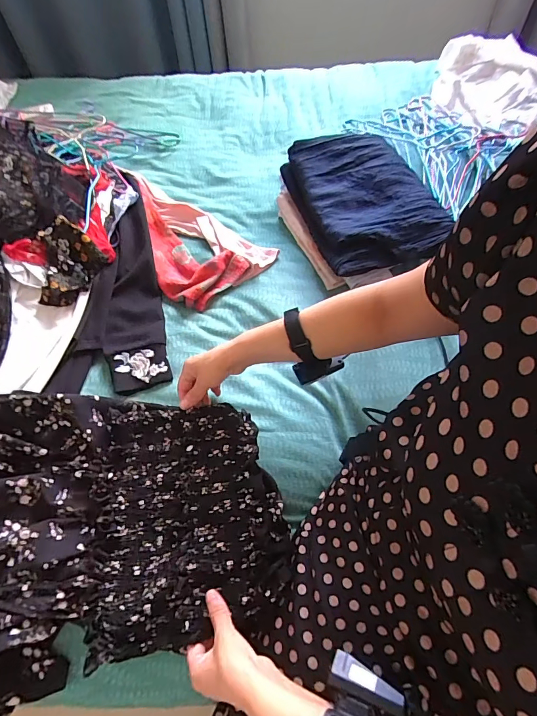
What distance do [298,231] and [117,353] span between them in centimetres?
42.1

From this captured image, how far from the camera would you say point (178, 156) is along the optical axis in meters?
0.976

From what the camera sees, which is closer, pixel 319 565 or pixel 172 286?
pixel 319 565

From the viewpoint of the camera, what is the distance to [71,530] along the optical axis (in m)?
0.516

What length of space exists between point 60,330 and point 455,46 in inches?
49.60

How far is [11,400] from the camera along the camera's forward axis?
0.556 m

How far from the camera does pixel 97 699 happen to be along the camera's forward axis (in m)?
0.493

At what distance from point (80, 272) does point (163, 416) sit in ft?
1.095

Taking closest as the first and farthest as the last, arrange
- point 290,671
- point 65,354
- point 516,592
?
1. point 516,592
2. point 290,671
3. point 65,354

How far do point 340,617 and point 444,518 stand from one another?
263 mm

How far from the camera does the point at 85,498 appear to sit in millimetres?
534

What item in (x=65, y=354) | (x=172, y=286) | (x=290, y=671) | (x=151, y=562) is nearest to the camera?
(x=290, y=671)

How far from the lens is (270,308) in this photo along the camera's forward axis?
28.09 inches

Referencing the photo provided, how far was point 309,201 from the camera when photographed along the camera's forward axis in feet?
2.414

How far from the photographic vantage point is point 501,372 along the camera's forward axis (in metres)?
0.236

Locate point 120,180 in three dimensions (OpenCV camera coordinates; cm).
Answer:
(-33.8, -40.3, 87.6)

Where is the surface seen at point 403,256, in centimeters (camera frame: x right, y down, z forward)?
(24.2, -18.2, 68.8)

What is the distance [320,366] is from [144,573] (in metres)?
0.349

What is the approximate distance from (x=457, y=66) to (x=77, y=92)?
1098 millimetres

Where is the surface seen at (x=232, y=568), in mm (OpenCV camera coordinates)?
(-44, 260, 474)

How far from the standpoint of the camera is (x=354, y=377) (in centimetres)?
64.3

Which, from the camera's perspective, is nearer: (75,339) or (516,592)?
(516,592)

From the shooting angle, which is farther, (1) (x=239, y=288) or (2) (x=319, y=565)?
(1) (x=239, y=288)
